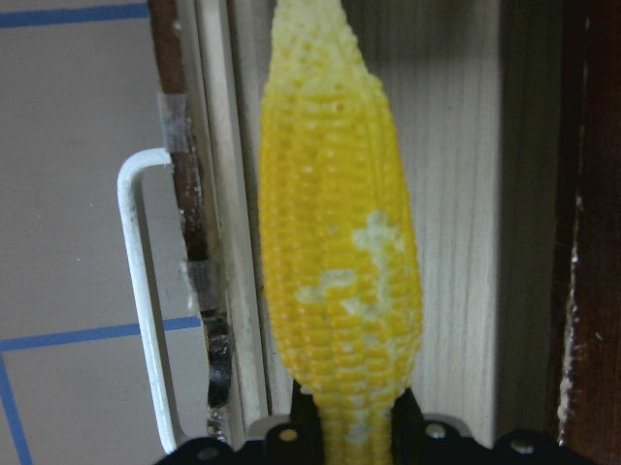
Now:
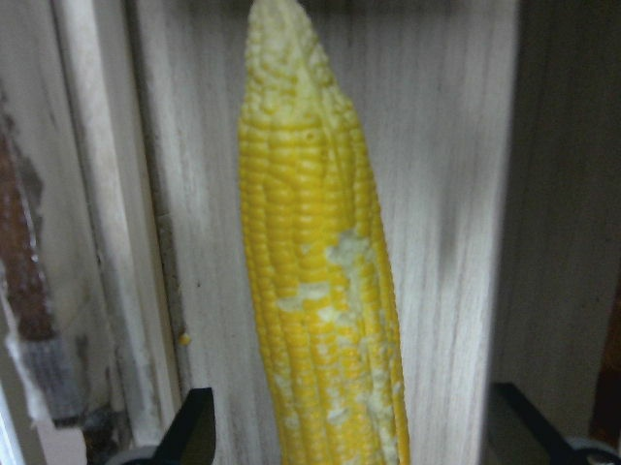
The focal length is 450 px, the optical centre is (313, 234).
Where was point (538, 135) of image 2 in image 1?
[523, 139]
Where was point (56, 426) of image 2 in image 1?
[202, 316]
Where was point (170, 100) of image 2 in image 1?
[258, 124]
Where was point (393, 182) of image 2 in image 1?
[413, 177]
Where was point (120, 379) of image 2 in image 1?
[230, 304]
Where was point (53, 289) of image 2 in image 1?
[207, 231]
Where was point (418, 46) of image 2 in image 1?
[428, 80]
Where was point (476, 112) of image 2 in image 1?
[474, 124]
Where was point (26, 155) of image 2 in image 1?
[198, 155]
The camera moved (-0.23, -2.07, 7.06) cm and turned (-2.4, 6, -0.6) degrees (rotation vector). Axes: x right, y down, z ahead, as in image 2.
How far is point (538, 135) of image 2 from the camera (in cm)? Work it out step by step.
In image 1: (523, 139)
Lens distortion: small
With the camera's turn undone = (523, 139) rotated by (2.4, -6, 0.6) degrees = (471, 125)
Parallax in x = 471 - 538 = -67 px
Pixels from centre = 471 - 313 = 158 px
Depth = (focal length * move right - pixels from centre * move ahead) / parallax = (450 * (-0.23) - 158 * 7.06) / (-67) = (-103.5 - 1115.48) / (-67) = -1218.98 / (-67) = 18.2 cm
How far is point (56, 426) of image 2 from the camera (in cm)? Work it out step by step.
In image 1: (202, 316)
Lens distortion: small
With the camera's turn undone = (202, 316) rotated by (2.4, -6, 0.6) degrees = (151, 298)
Parallax in y = 298 - 426 = -128 px
Pixels from centre = 298 - 234 = 64 px
Depth = (focal length * move down - pixels from centre * move ahead) / parallax = (450 * (-2.07) - 64 * 7.06) / (-128) = (-931.5 - 451.84) / (-128) = -1383.34 / (-128) = 10.8 cm
